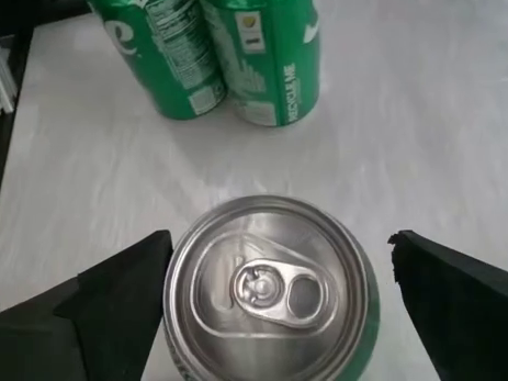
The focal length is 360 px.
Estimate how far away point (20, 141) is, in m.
0.29
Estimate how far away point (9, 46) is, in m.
0.34
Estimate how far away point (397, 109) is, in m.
0.25
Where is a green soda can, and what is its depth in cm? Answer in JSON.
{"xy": [261, 17], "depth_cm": 17.6}
